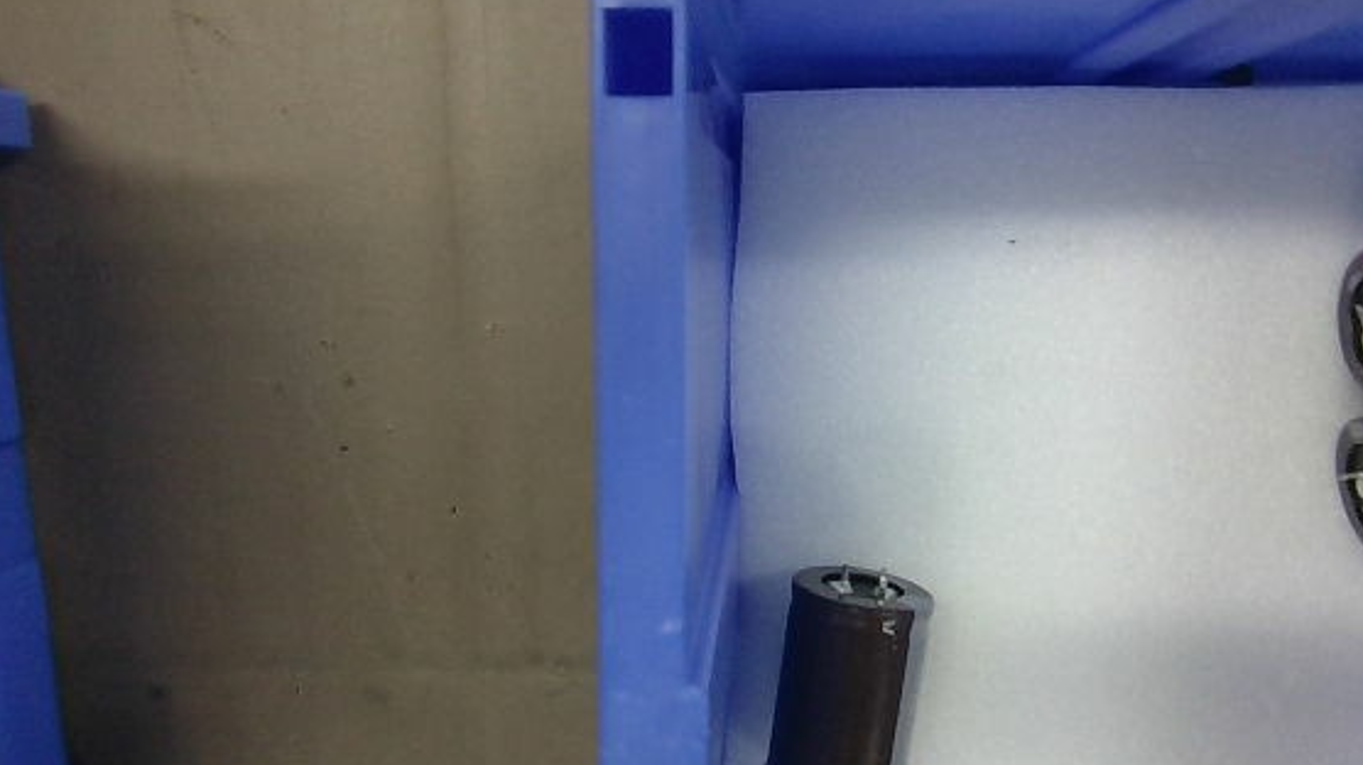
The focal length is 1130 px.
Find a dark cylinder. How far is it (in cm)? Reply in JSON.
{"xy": [856, 621], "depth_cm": 22.4}
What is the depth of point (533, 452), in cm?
28.0
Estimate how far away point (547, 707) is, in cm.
29.1
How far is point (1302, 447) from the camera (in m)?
0.24
